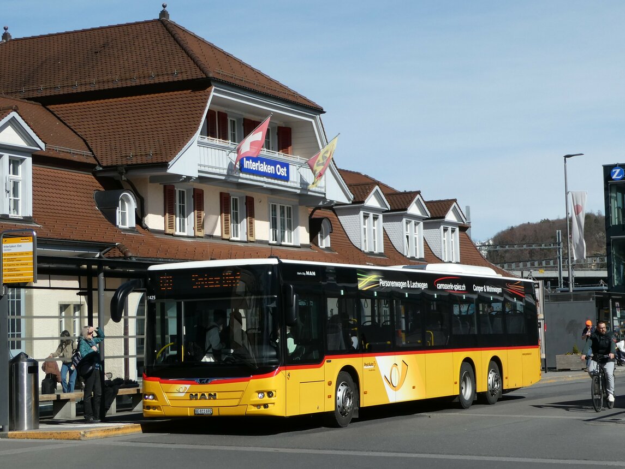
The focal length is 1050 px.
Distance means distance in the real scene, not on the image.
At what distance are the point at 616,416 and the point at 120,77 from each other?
21.4 m

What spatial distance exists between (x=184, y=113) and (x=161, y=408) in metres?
17.1

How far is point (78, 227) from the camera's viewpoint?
28.0 metres

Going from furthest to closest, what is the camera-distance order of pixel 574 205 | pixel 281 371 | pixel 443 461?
pixel 574 205 → pixel 281 371 → pixel 443 461

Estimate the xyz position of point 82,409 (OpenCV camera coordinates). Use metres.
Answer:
(-4.77, 3.64, 21.83)

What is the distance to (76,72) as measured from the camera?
36289mm

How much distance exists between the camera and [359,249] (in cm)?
4435

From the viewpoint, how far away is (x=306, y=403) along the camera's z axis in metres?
17.0

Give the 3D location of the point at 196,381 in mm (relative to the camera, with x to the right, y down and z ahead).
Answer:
(-1859, 2357, 16823)

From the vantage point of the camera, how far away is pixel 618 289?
67.5 m

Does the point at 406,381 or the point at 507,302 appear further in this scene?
the point at 507,302

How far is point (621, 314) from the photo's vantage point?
1966 inches

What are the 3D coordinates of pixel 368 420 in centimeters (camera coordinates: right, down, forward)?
(106, 354, 2007)

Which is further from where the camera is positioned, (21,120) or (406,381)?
(21,120)

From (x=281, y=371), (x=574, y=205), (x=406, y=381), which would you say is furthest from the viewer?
(x=574, y=205)

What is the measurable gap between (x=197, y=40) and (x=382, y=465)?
27.9 m

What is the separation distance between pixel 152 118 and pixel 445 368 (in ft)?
50.5

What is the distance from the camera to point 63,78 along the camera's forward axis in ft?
118

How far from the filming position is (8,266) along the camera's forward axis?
54.8ft

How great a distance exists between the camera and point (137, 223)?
3174 cm

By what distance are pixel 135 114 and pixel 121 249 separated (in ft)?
22.7

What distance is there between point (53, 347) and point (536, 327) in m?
11.7
